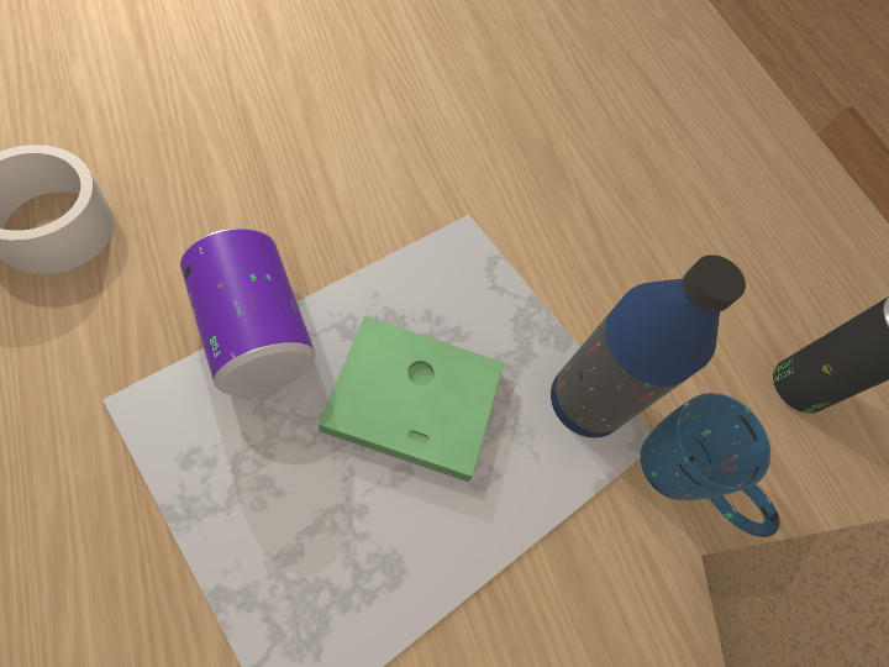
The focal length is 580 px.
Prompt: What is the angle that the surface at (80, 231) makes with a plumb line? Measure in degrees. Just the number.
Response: 0

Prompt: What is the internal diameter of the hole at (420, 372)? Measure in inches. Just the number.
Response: 0.8

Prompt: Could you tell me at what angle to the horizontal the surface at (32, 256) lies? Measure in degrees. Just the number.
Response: 90

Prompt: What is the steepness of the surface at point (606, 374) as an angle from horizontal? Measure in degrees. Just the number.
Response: 90

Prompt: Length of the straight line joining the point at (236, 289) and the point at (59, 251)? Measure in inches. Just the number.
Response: 6.6

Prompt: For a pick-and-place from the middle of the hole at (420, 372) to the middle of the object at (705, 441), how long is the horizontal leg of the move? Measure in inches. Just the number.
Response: 8.7

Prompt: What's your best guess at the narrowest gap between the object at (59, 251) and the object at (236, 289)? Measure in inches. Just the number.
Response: 3.5

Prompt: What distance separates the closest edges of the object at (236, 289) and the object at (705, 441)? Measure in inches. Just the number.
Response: 10.5

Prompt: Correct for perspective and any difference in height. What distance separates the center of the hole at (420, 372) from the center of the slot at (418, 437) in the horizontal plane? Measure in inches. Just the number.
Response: 2.1

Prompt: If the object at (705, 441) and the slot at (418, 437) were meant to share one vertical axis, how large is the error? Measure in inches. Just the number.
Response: 8.5

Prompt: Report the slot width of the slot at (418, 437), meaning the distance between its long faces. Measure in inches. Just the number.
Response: 0.3

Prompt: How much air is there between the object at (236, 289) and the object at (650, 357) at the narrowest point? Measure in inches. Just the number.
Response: 7.6

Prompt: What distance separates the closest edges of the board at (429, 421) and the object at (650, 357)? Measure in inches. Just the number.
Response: 1.8

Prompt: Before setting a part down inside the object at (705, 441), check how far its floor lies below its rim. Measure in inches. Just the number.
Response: 2.6

